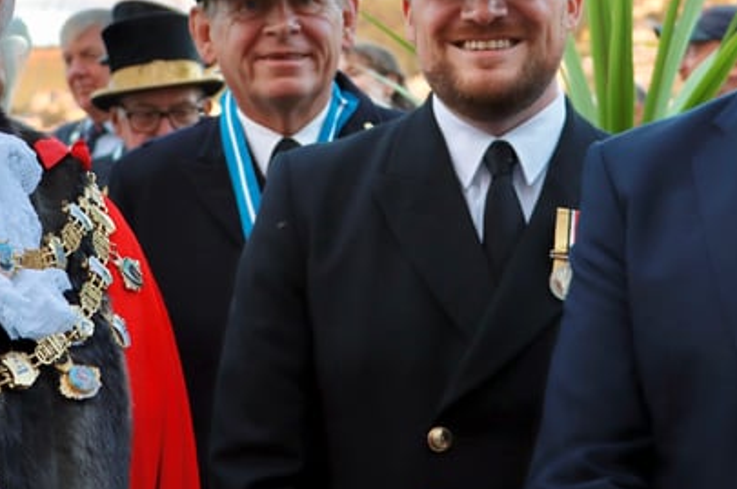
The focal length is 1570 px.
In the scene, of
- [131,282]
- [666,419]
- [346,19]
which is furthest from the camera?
[346,19]

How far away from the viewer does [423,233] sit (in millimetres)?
2933

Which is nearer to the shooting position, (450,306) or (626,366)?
(626,366)

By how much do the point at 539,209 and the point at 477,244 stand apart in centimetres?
13

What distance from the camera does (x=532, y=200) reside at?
298cm

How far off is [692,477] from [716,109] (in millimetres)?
612

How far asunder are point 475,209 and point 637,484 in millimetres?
835

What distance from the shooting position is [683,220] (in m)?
2.36

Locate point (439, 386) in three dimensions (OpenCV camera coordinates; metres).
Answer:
(0.13, 0.26, 2.85)

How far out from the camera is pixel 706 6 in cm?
769

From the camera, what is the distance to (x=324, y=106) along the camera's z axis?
13.4 feet

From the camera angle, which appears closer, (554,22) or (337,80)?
(554,22)

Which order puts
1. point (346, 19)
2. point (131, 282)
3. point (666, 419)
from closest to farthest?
point (666, 419) → point (131, 282) → point (346, 19)

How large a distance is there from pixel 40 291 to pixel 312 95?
1.67 meters

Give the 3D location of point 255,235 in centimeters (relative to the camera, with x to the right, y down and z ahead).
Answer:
(-22, -2, 303)

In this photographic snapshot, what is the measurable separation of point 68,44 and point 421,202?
4.70 meters

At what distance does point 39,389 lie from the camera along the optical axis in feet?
7.84

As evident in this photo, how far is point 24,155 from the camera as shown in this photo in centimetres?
258

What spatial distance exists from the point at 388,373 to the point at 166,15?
9.57 feet

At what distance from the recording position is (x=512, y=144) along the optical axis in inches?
118

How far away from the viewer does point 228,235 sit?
378 centimetres

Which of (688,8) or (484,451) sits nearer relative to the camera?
(484,451)

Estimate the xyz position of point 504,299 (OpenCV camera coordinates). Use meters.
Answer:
(0.24, 0.10, 2.81)
